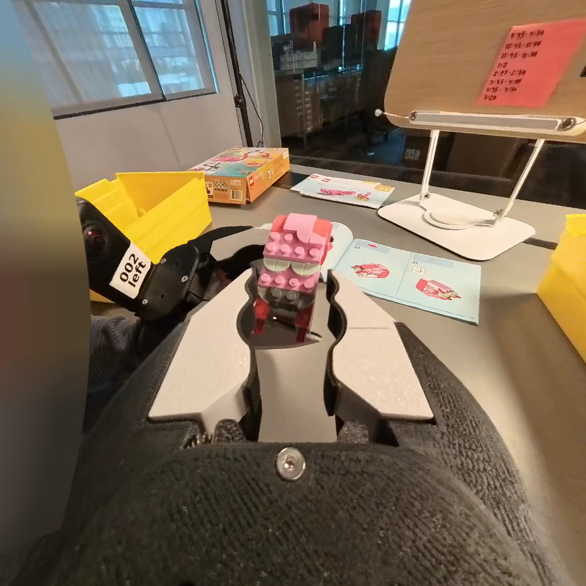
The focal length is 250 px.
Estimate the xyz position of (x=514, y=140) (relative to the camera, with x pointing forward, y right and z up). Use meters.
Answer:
(2.096, 1.887, 1.299)

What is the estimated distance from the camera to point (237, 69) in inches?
34.69

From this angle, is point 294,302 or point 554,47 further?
point 554,47

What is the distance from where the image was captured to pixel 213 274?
21.3 centimetres

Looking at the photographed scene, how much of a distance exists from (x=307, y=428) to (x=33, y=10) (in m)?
3.383

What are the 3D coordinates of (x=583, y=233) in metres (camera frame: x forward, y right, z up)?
(0.241, 0.285, 0.058)

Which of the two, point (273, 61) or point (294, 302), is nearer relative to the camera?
point (294, 302)

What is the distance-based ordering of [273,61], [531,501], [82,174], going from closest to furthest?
[531,501] < [82,174] < [273,61]

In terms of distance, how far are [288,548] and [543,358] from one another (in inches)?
13.25

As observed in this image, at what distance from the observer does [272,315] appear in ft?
0.467

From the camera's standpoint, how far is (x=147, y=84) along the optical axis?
8.270 ft

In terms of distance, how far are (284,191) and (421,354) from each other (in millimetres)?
638

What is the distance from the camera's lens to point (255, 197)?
605 millimetres

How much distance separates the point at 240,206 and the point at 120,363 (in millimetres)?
459

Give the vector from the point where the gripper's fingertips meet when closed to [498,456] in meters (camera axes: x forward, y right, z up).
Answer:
(-0.098, 0.046, -0.050)

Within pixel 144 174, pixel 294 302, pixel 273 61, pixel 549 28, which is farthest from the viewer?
pixel 273 61

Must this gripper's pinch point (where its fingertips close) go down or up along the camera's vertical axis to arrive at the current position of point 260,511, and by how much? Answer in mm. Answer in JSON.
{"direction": "down", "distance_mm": 52}

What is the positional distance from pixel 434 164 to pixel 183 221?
290.6 centimetres

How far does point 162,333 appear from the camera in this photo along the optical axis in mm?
194

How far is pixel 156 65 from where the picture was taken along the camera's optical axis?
99.82 inches

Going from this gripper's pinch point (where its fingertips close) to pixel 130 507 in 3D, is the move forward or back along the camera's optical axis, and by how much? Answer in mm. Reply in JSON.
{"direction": "back", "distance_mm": 109}

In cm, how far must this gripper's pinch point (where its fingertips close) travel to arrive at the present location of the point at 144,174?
52.9

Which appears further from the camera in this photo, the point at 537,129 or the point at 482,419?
the point at 537,129

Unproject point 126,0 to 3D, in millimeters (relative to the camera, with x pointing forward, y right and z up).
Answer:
(2213, -1496, 2631)

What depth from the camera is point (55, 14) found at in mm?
1927

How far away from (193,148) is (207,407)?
368.2cm

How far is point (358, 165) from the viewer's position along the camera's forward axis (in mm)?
2860
